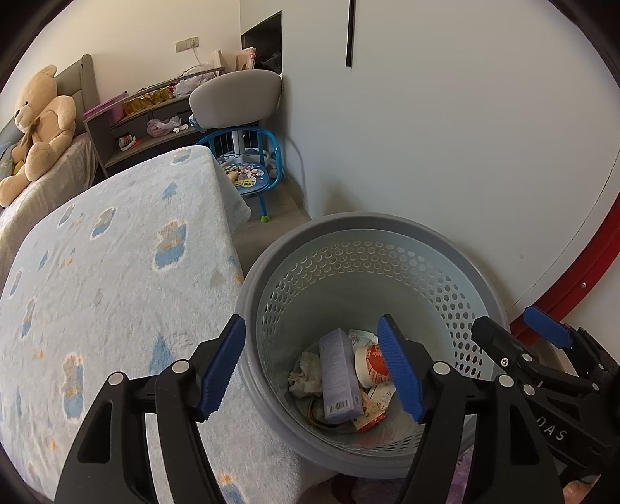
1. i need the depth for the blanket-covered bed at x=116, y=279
Approx. 9.1 inches
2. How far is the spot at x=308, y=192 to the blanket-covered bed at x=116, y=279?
Approx. 29.8 inches
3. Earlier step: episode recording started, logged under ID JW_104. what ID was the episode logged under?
JW_104
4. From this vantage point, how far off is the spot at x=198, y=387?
Approx. 2.6 inches
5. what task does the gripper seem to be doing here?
It looks like it's putting trash into, or picking it out of, a waste basket.
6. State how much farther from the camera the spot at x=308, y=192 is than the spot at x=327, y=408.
Approx. 23.8 inches
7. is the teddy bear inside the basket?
No, it's in the background.
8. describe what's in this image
A wrist-view shot of a bedroom with blue-tipped black gripper fingers over a grey perforated basket holding some trash, next to a surface with a patterned light cloth, with a teddy bear and a blue chair behind.
